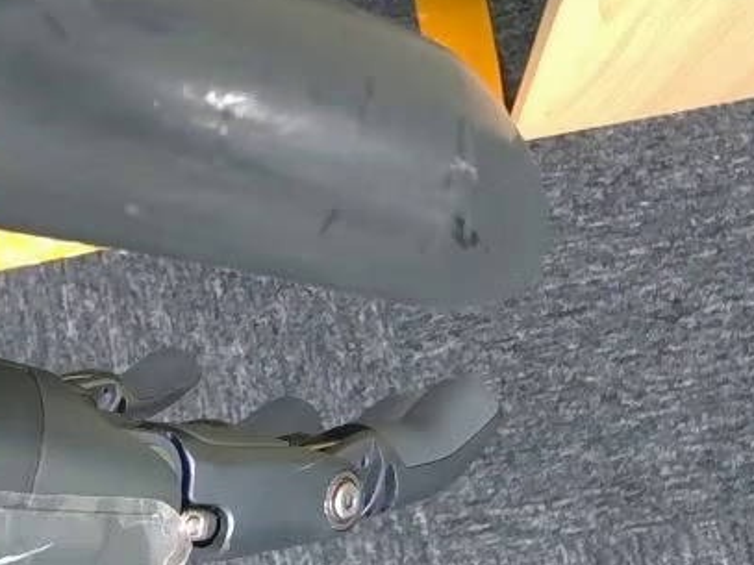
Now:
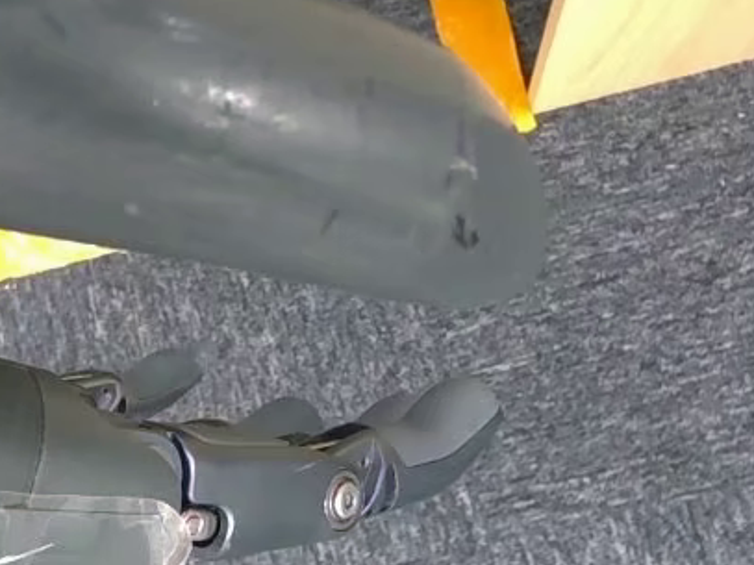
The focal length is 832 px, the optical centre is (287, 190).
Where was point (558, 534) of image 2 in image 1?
[510, 559]
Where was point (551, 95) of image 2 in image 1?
[531, 125]
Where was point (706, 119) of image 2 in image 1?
[682, 159]
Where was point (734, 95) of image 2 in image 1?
[710, 137]
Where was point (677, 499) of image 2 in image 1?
[628, 531]
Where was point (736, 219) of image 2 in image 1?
[704, 259]
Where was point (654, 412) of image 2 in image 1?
[612, 444]
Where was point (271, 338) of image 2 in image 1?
[240, 348]
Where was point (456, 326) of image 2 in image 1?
[424, 348]
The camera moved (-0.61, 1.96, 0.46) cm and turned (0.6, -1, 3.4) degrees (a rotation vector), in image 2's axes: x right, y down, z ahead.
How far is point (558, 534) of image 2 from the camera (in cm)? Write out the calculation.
Same point in image 1: (510, 559)
Lens distortion: small
With the camera's turn undone = (510, 559) rotated by (-0.6, 1, -3.4) degrees = (549, 557)
Parallax in y = 557 - 534 = 23 px
Pixels from centre = 557 - 190 = 367 px
Depth = (focal length * move down - pixels from centre * move ahead) / parallax = (832 * 1.96 - 367 * 0.46) / 23 = (1630.72 - 168.82) / 23 = 1461.9 / 23 = 63.6 cm
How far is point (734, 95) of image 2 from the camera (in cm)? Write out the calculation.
Same point in image 1: (710, 137)
Lens distortion: small
With the camera's turn undone = (710, 137) rotated by (-0.6, 1, -3.4) degrees = (724, 120)
Parallax in y = 120 - 95 = 25 px
Pixels from centre = 120 - 190 = -70 px
Depth = (focal length * move down - pixels from centre * move ahead) / parallax = (832 * 1.96 - (-70) * 0.46) / 25 = (1630.72 - (-32.2)) / 25 = 1662.92 / 25 = 66.5 cm
